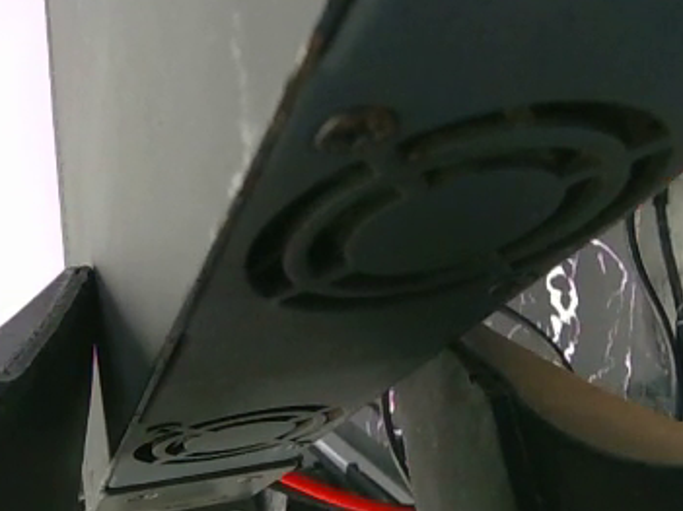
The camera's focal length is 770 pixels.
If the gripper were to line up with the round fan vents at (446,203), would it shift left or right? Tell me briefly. Right, judging by the image.
